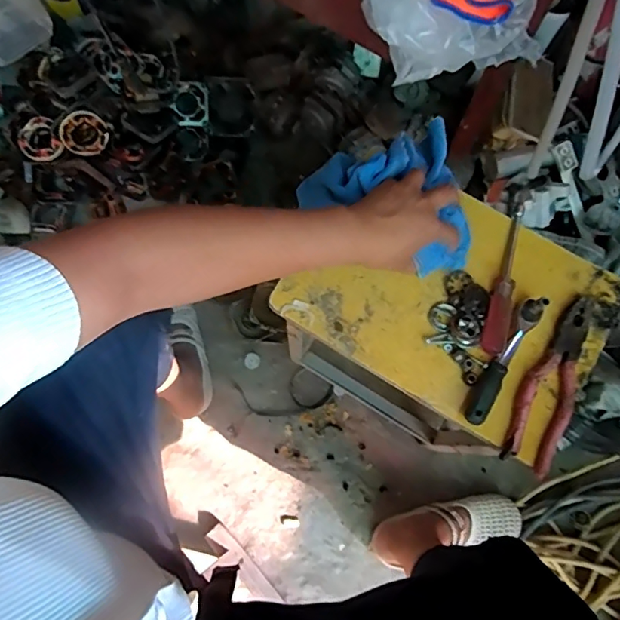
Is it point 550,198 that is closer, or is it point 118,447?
point 118,447

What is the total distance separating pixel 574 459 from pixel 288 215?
78.5 centimetres

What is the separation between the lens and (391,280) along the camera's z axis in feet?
1.852

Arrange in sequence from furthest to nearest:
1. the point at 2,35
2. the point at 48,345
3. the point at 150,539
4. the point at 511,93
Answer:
the point at 511,93
the point at 2,35
the point at 150,539
the point at 48,345

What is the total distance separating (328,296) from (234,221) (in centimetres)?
18.7

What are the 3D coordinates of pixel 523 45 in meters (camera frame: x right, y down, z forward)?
(0.192, -0.237, 0.459)

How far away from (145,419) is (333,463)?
45.7 centimetres

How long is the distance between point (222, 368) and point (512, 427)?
0.583 metres

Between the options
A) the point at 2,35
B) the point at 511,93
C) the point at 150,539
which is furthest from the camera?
the point at 511,93

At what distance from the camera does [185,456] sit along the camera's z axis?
92.0 cm

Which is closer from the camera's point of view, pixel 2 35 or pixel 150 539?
pixel 150 539

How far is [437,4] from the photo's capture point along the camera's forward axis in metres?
0.370

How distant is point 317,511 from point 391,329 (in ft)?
1.608

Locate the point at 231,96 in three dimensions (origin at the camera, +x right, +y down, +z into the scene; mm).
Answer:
(-154, -422, 1009)

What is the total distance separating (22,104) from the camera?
101.6 centimetres

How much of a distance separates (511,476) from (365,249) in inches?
26.23

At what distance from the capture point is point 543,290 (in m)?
0.562

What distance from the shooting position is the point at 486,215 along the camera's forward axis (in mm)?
591

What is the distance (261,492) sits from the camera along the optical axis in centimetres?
90.3

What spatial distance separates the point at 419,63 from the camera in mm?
432

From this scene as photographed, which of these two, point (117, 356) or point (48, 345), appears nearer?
point (48, 345)

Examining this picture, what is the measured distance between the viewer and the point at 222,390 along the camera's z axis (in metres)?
0.960

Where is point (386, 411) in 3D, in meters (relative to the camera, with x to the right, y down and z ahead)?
(0.133, 0.176, 0.886)
